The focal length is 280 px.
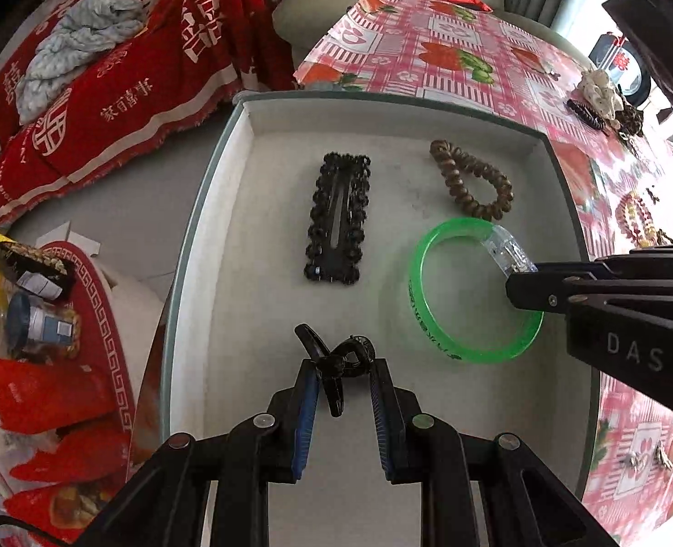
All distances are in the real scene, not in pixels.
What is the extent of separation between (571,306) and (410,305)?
0.267 ft

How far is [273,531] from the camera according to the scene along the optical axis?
100mm

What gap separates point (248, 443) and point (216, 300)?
93 millimetres

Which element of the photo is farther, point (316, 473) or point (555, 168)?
point (555, 168)

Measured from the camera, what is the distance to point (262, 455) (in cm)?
6.2

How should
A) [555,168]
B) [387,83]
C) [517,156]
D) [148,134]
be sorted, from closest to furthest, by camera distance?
[555,168], [517,156], [387,83], [148,134]

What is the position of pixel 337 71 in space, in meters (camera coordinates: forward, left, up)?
(0.215, 0.000, 0.190)

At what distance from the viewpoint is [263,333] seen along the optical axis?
5.30 inches

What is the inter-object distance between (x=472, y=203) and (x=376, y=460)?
0.148 m

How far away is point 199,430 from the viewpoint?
0.116 meters

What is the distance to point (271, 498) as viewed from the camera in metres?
0.107

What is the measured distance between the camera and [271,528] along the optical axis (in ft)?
0.331

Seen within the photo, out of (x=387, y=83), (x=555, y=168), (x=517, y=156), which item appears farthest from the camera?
(x=387, y=83)

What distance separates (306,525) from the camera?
10.2 centimetres

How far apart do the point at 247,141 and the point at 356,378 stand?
0.158 meters

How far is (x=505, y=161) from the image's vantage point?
6.44 inches

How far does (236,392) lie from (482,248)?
15.4 centimetres

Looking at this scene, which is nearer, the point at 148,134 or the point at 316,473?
the point at 316,473

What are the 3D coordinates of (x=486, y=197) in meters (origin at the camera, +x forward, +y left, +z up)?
(0.155, -0.094, 0.049)

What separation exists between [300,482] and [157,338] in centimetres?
10.1

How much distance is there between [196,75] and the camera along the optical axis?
611 millimetres

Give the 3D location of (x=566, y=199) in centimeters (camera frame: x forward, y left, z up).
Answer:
(12.8, -14.2, 5.0)

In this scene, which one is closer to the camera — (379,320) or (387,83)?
(379,320)
